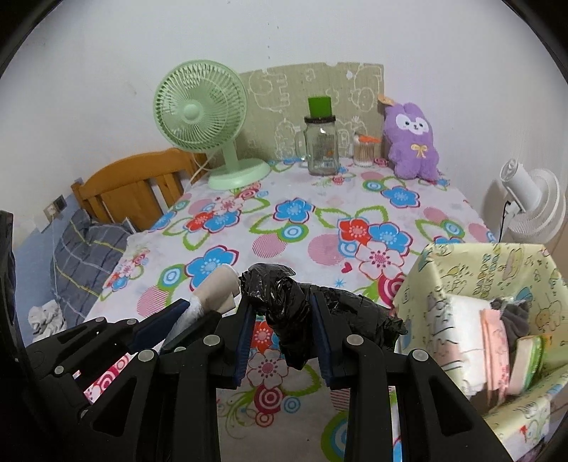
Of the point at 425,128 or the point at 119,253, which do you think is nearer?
the point at 425,128

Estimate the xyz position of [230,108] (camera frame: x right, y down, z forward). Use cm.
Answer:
(-10.2, -26.3, 36.2)

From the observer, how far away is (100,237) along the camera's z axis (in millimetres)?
728

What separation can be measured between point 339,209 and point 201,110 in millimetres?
327

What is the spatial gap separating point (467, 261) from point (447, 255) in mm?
28

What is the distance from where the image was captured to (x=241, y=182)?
51.2cm

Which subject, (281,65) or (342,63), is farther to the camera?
(281,65)

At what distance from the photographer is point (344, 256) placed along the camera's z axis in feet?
0.95

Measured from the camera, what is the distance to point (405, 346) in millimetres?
157

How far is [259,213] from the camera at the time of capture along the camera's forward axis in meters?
0.40

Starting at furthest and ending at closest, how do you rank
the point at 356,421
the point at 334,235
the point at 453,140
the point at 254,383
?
the point at 453,140 > the point at 334,235 > the point at 254,383 > the point at 356,421

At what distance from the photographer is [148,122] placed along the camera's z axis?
57.8 centimetres

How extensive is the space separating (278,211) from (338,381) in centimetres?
35.3

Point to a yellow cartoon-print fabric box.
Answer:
(472, 270)

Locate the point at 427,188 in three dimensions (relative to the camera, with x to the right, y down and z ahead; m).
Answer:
(0.326, -0.123, 0.401)

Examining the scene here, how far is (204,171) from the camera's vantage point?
653 mm

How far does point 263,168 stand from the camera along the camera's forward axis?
21.47 inches

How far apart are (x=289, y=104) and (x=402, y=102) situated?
12.58 inches
